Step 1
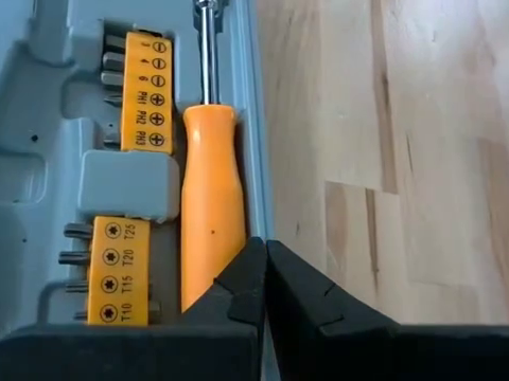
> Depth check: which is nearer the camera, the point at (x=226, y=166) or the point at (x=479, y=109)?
point at (x=226, y=166)
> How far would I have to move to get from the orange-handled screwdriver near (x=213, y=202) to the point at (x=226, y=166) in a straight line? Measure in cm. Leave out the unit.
1.3
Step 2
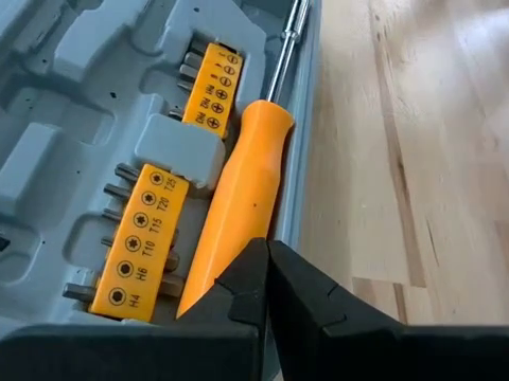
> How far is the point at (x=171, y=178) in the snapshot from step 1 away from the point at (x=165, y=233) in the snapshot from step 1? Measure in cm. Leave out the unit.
1.8
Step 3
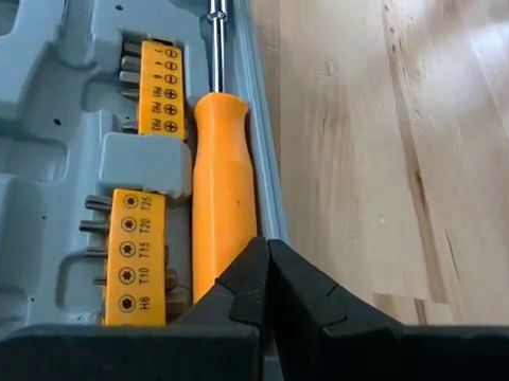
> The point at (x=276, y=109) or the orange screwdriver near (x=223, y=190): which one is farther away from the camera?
point at (x=276, y=109)
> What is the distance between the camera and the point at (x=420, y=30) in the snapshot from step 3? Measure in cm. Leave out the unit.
25.6
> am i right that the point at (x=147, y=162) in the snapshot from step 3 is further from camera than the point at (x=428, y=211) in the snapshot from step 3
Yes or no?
No
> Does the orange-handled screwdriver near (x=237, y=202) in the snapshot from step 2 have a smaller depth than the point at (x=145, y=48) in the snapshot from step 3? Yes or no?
Yes
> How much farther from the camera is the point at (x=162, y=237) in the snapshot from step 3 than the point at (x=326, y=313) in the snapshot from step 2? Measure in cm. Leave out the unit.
3.5
